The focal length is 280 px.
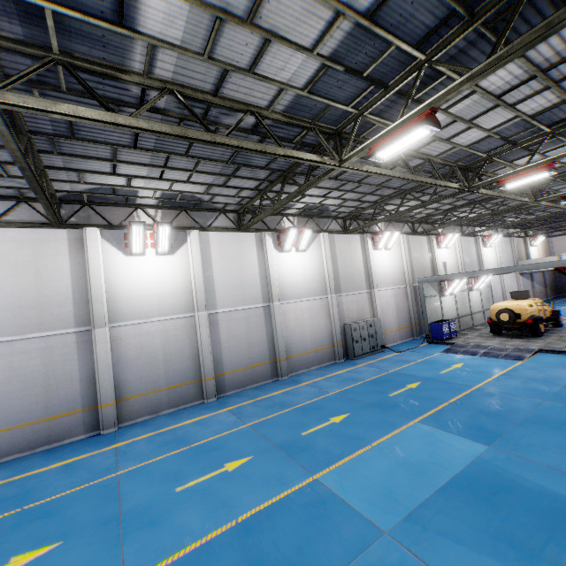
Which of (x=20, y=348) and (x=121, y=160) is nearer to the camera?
(x=121, y=160)

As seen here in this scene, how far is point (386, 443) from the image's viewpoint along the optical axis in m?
7.86

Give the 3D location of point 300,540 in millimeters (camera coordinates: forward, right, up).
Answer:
(5090, 310, -4637)

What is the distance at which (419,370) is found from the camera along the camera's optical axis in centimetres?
1391

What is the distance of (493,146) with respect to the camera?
36.0 ft

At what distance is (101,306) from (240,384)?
709cm

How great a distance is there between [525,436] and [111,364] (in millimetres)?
13677

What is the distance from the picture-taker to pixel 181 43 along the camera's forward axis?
5160mm

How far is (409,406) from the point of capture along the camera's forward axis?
32.9ft

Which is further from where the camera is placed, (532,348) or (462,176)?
(532,348)

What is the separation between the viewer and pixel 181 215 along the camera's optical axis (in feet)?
44.0

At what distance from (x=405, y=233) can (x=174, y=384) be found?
19.3 meters

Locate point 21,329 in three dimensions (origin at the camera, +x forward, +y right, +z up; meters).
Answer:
(10.03, -9.26, -1.65)

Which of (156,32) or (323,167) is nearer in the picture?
(156,32)

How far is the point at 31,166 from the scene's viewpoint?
6758 millimetres

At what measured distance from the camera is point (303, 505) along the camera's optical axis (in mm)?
5930

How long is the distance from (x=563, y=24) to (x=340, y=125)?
189 inches

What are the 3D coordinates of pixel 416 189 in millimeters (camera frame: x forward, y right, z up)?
(14531, 6834, 4791)

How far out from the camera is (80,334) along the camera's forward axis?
1090 centimetres

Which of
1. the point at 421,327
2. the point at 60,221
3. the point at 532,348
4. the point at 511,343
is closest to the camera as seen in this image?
the point at 60,221

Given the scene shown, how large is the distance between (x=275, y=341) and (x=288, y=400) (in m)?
3.66

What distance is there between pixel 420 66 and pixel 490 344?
15915 mm

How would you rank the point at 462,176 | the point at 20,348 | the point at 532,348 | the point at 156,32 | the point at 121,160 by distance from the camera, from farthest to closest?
the point at 532,348
the point at 462,176
the point at 20,348
the point at 121,160
the point at 156,32
